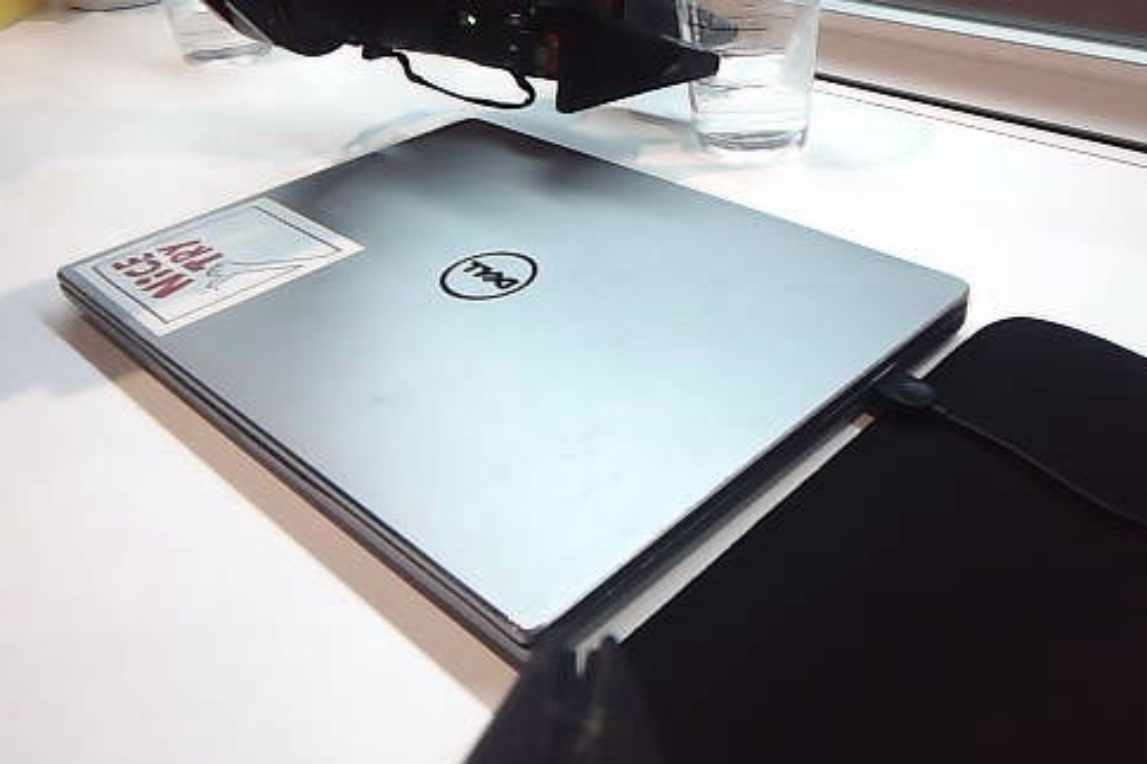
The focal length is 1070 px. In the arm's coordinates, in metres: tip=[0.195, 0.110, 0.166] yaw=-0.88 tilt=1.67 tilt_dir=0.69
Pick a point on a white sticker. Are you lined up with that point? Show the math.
White sticker: pixel (211, 268)
Spot straight below the gripper: below the picture
Error right in the picture ≈ -0.204 m
Error up in the picture ≈ 0.340 m
Picture right, in the arm's axes = (cos(yaw), sin(yaw)) = (cos(-0.88), sin(-0.88)) = (0.637, -0.771)
Picture up, in the arm's axes = (-sin(yaw), cos(yaw)) = (0.771, 0.637)
Move = error right × picture right + error up × picture up = -0.204 × (0.637, -0.771) + 0.340 × (0.771, 0.637) = (0.132, 0.374) m
Target = tip + move = (0.195, 0.110) + (0.132, 0.374) = (0.327, 0.484) m
Distance to move = √(0.132² + 0.374²) = 0.397 m
Lined up (within 0.02 m)? 0.397 ≥ 0.02, so no
